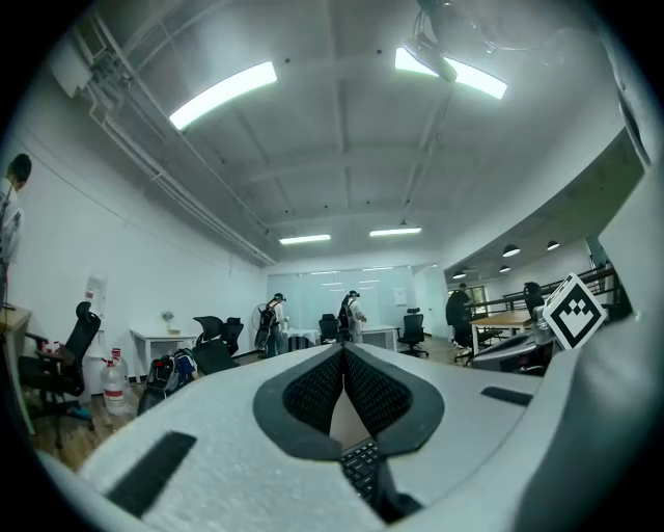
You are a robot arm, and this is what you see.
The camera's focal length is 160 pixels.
Find the depth of the spot at pixel (224, 213). Give it in feet.
9.8
What's nearer the camera in this picture, the spot at pixel (354, 203) or the spot at pixel (325, 263)?
spot at pixel (354, 203)
I'm trying to tell which is farther from the camera, the spot at pixel (295, 256) or the spot at pixel (334, 210).
spot at pixel (295, 256)
what's the real distance the spot at pixel (334, 210) to the spot at pixel (295, 256)
Give it in feet.
6.1
Can you tell if the spot at pixel (341, 229) is more than 27 ft away from the camera? (yes/no)
No
Give me the range from the camera to the spot at pixel (248, 258). Give it in feet.
13.2
How far is the spot at pixel (354, 203) to the spot at pixel (248, 258)? Give it in feet.
10.4
